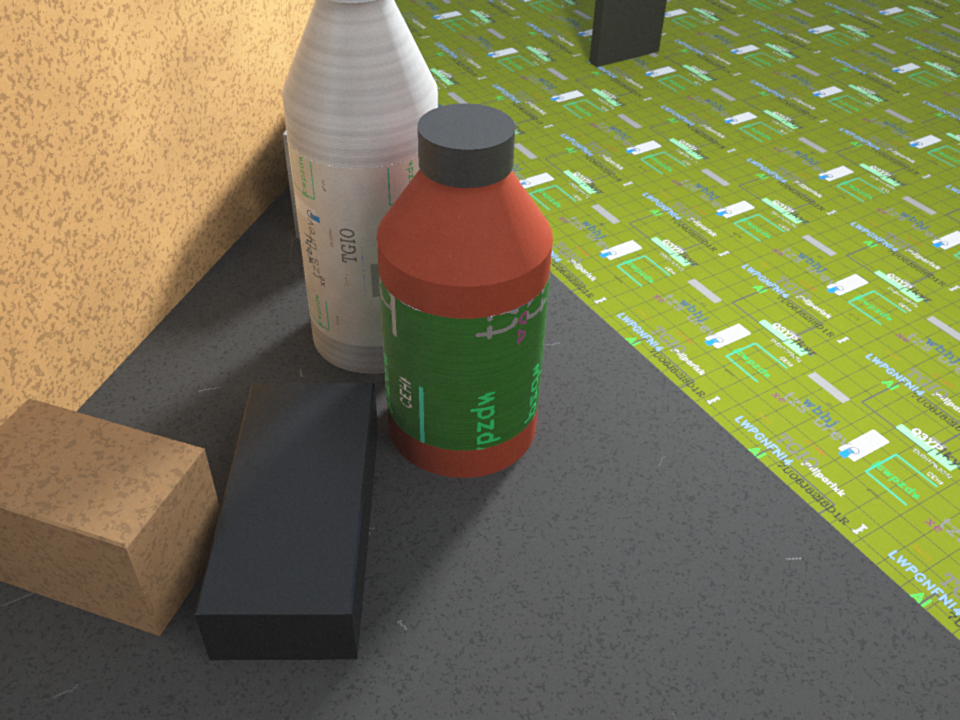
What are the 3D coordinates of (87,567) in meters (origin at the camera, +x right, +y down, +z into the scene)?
(-0.118, 0.063, 0.276)

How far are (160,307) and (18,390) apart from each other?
0.086 metres

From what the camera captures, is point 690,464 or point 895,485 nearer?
point 690,464

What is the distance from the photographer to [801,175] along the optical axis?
5.887 feet

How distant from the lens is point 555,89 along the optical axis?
6.751 feet

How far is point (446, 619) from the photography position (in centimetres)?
29.8

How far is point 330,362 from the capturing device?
1.280 ft

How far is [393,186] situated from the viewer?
33.0 cm

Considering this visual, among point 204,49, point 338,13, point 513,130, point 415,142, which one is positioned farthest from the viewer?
point 204,49

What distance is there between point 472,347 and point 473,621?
8.9cm

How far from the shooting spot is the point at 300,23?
47.1 centimetres

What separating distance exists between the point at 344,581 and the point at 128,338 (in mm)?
173

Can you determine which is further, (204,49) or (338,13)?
(204,49)

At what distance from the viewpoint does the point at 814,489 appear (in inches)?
46.75

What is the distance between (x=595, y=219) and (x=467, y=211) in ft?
4.625

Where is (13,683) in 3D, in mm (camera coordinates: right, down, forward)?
(-142, 98, 278)

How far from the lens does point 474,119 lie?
0.930 feet
